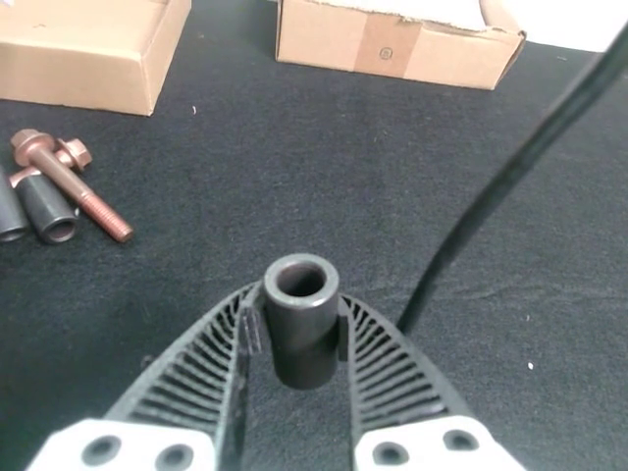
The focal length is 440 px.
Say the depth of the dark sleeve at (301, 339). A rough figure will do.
Looks like 12 cm.

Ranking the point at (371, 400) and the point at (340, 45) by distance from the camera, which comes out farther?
The farther one is the point at (340, 45).

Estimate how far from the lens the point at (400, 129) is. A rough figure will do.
32 cm.

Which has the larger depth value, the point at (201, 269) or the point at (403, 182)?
The point at (403, 182), it's more distant.

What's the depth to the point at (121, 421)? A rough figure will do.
About 8 cm.

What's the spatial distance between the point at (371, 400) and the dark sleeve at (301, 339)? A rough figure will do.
Somewhere around 3 cm.

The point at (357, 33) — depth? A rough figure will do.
Approximately 32 cm.

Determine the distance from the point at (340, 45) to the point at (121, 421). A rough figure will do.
Around 31 cm.

